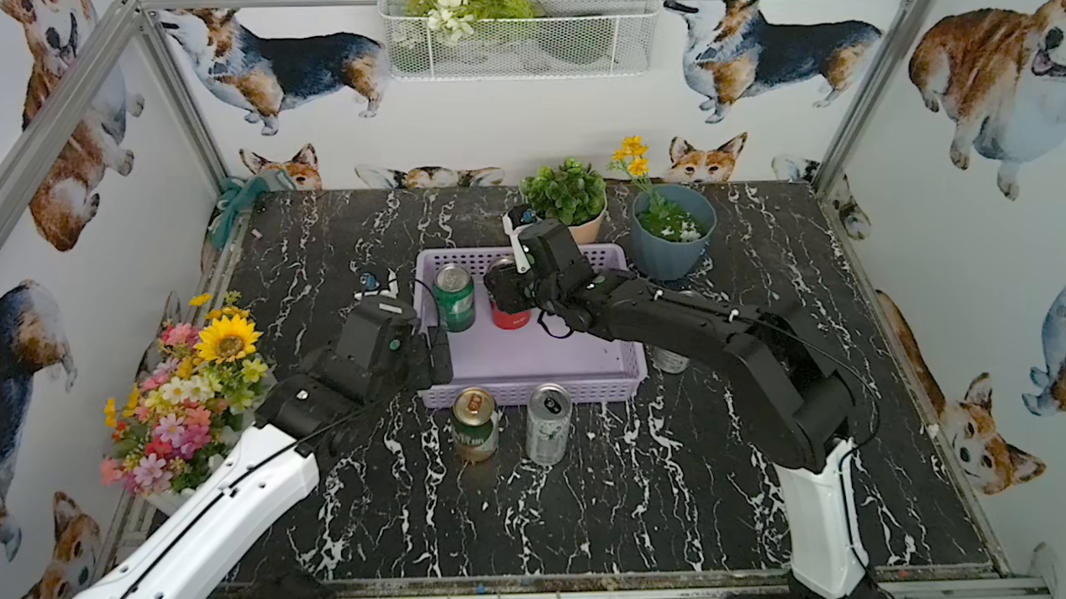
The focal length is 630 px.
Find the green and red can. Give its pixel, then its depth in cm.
(474, 420), 82.4 cm
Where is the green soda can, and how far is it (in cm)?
(454, 290), 95.8 cm
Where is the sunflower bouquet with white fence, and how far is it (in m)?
(203, 386), 0.779 m
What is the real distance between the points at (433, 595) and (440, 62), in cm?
71.8
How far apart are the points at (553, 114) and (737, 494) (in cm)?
68.7
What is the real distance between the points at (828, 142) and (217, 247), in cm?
119.4
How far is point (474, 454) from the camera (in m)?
0.888
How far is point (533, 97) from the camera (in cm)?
112.4
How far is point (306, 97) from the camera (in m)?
1.115
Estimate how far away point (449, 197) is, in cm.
123.9
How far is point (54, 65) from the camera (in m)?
0.789
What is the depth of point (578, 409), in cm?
94.4
